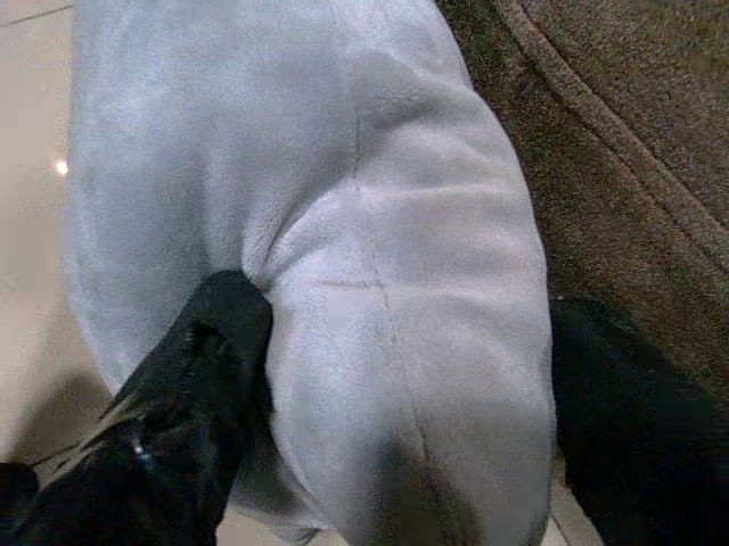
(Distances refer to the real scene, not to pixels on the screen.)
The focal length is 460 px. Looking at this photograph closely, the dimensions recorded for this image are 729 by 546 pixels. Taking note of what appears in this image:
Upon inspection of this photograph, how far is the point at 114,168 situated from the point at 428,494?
0.085 m

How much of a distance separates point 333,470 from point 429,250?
0.127 ft

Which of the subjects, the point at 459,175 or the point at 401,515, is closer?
the point at 401,515

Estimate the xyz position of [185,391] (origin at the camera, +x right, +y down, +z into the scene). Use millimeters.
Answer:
(-25, 17, 63)

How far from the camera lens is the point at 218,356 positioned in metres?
0.071

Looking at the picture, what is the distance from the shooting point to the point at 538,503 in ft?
0.230

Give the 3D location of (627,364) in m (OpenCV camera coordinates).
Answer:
(0.042, 0.015, 0.074)

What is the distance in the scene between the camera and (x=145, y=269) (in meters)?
0.099

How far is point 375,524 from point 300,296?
0.127 feet

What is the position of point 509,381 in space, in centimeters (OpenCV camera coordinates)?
(2.2, 1.7, 7.2)

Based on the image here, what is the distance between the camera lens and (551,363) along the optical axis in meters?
0.080

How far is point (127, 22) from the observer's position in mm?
99

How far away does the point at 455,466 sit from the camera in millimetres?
64

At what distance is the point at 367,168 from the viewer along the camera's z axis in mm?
88

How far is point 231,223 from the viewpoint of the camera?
0.091 m

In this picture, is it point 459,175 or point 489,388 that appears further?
point 459,175

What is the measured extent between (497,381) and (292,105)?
0.191 ft

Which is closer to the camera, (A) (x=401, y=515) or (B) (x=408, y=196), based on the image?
(A) (x=401, y=515)

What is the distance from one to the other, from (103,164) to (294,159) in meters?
0.043

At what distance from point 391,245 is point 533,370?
0.102 ft

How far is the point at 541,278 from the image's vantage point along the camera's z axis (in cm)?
8.8
